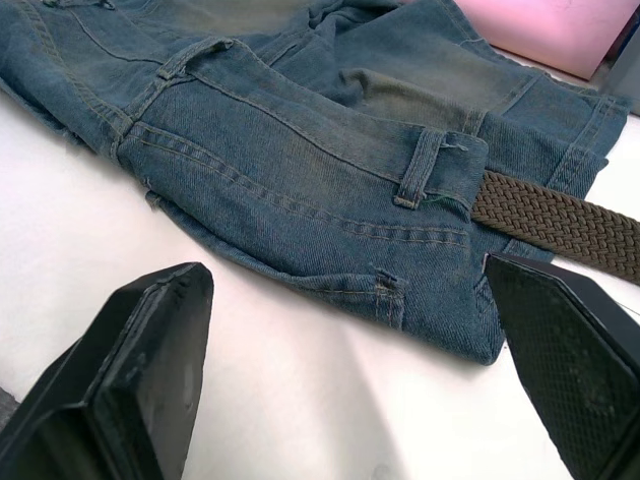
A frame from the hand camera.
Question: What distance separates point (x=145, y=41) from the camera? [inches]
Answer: That's 11.1 in.

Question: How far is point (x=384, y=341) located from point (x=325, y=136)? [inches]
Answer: I'd say 4.7 in.

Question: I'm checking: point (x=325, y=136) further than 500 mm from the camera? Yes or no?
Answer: no

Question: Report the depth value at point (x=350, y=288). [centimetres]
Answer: It's about 16.8 cm away.

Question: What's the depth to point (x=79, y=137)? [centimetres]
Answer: 23.1 cm.

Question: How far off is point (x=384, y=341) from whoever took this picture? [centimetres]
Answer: Looks like 16.9 cm.

